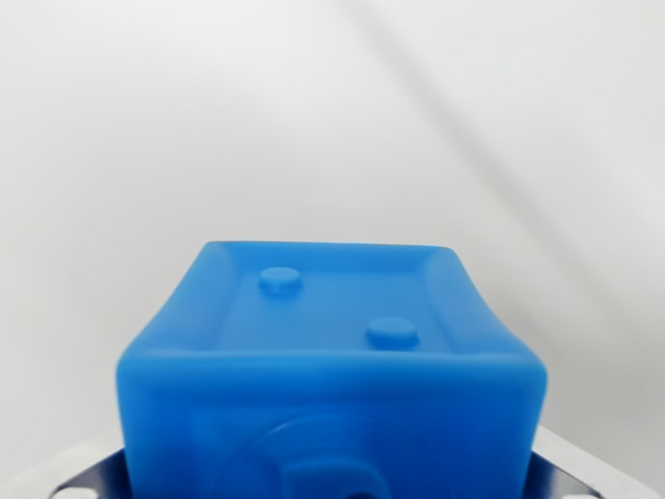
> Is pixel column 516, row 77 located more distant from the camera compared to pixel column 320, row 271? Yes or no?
yes
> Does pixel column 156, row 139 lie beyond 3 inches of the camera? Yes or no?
yes
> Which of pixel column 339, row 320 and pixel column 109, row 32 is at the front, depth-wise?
pixel column 339, row 320
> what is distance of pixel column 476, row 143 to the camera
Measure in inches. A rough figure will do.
roughly 8 inches
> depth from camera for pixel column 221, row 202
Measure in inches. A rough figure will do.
roughly 8 inches
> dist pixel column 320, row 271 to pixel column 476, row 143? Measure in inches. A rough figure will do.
roughly 5 inches
